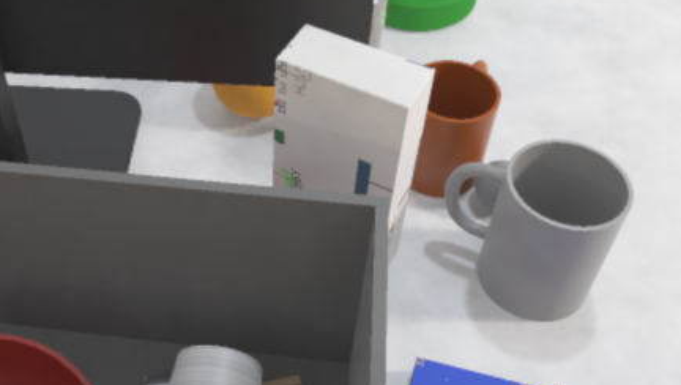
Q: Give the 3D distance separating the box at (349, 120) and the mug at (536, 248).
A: 0.151 metres.
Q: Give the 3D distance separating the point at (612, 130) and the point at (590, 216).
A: 0.157 metres.
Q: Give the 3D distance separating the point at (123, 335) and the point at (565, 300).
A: 0.302 metres.
